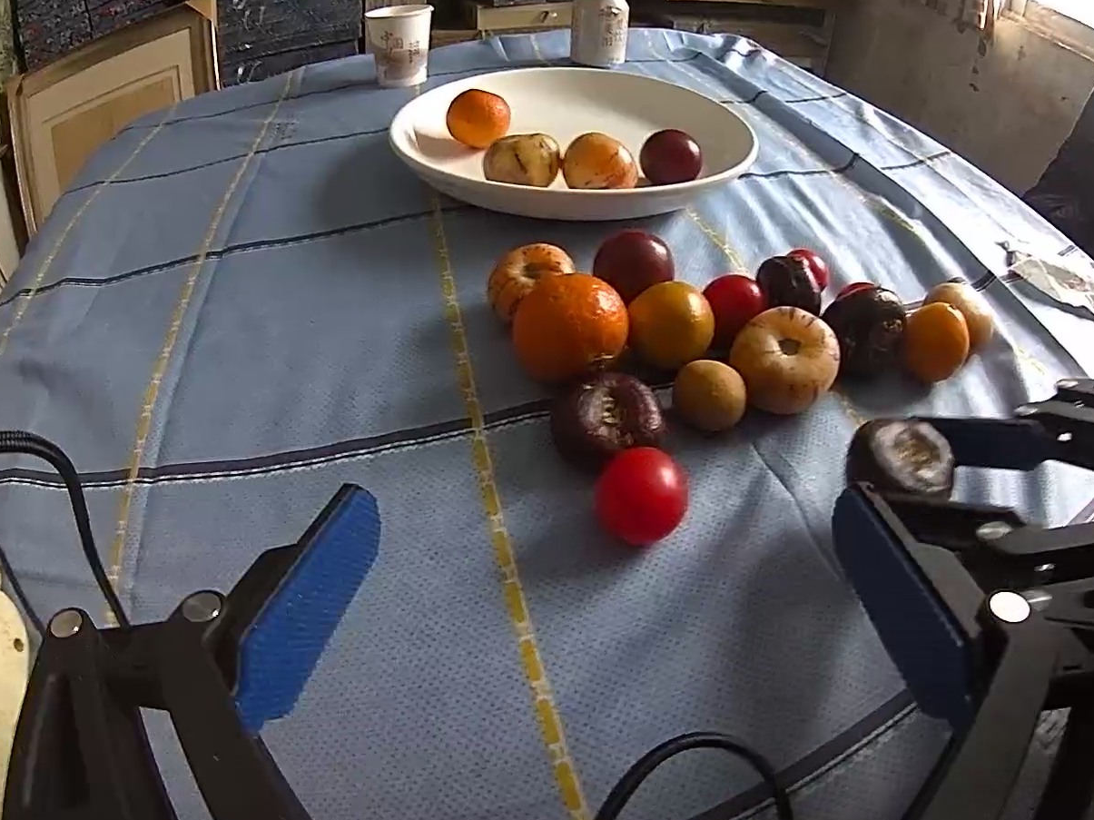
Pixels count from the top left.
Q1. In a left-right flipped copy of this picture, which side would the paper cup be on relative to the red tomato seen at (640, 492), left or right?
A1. right

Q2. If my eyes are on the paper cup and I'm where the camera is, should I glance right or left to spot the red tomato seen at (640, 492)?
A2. right

